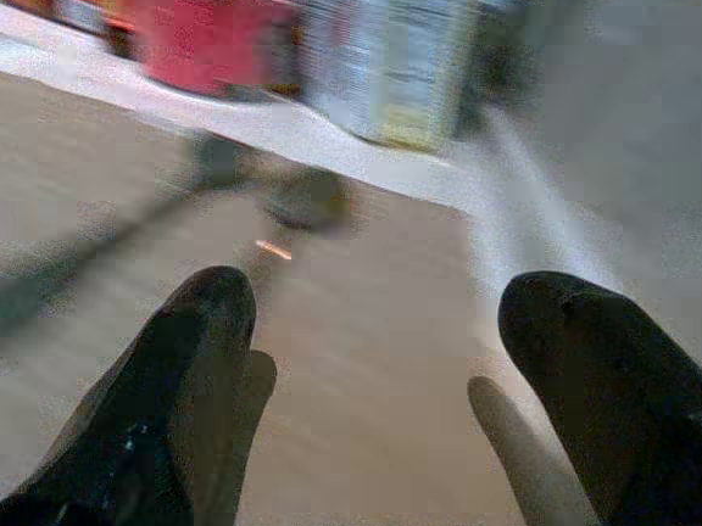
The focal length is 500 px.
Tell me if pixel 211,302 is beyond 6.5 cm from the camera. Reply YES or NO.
YES
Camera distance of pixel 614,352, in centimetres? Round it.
about 7 cm
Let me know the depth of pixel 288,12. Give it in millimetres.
about 377 mm
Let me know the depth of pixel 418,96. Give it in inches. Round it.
about 15 in
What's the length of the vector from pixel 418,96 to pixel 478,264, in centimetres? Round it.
about 22 cm
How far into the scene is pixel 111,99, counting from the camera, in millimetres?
about 303 mm
